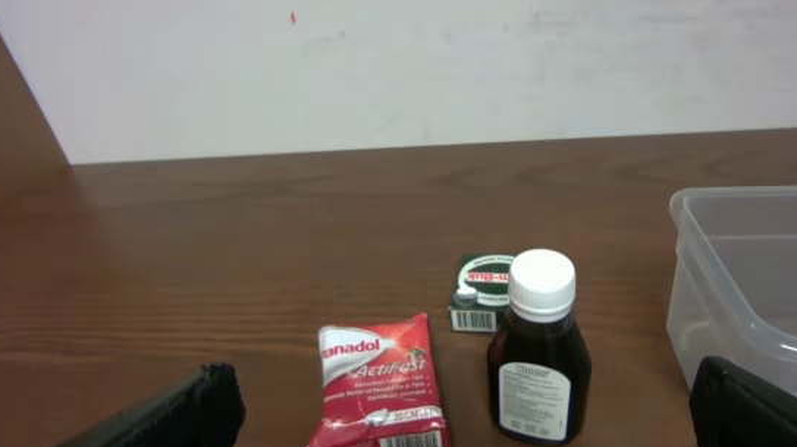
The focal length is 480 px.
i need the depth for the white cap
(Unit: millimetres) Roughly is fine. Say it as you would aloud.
Two hundred fourteen millimetres.
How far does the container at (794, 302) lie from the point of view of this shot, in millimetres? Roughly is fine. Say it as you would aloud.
Three hundred twenty-three millimetres.
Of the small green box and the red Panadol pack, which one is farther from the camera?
The small green box.
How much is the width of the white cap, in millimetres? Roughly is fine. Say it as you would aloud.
Twenty-nine millimetres.
